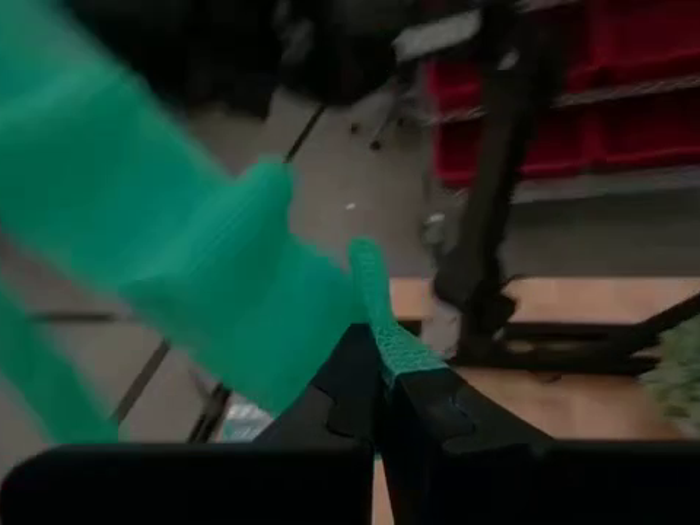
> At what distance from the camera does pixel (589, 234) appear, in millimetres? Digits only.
1995
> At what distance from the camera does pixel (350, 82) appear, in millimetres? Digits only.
339
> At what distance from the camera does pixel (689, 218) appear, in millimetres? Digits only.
1950
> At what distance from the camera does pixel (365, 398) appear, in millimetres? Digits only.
70
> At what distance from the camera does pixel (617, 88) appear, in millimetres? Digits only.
1629
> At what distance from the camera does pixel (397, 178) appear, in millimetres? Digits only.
2741
